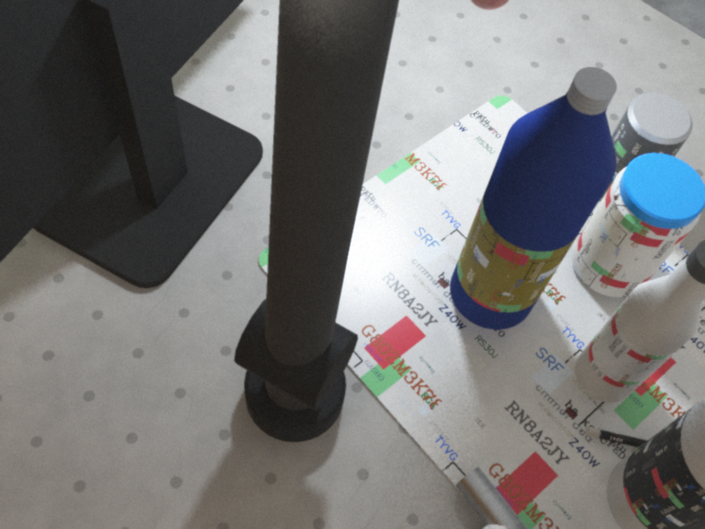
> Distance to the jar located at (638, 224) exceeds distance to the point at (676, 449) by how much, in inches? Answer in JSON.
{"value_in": 4.8}
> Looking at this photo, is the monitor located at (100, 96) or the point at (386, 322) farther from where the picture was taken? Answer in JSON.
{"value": "point at (386, 322)"}
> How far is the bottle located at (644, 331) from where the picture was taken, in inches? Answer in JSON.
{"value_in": 25.6}
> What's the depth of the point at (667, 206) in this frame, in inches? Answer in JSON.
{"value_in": 27.9}
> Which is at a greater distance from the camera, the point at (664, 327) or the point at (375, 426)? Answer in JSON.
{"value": "point at (375, 426)"}
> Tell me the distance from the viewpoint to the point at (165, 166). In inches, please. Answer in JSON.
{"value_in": 31.5}
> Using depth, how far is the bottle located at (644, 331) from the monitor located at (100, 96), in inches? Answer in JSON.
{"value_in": 19.7}
